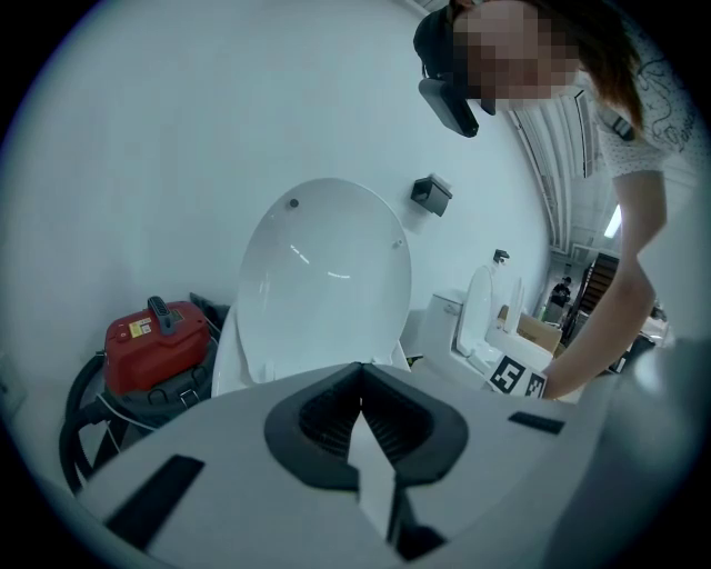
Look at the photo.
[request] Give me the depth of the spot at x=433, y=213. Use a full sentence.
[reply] In camera coordinates, the spot at x=433, y=213 has a depth of 83 centimeters.
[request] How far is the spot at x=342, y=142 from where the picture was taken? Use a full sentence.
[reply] Measured from the camera, the spot at x=342, y=142 is 54 centimeters away.
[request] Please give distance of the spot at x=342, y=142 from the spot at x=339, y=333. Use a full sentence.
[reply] Measured point to point, the spot at x=342, y=142 and the spot at x=339, y=333 are 69 centimeters apart.
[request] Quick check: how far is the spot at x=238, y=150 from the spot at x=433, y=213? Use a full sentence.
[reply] The actual distance between the spot at x=238, y=150 and the spot at x=433, y=213 is close to 92 centimeters.
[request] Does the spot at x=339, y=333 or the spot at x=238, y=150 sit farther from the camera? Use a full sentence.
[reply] Of the pair the spot at x=339, y=333 and the spot at x=238, y=150, the one farther out is the spot at x=238, y=150.
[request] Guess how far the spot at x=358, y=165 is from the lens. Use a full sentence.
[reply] The spot at x=358, y=165 lies at roughly 60 centimeters from the camera.
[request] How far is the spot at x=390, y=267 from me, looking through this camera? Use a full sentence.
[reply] Looking through the camera, the spot at x=390, y=267 is about 40 centimeters away.
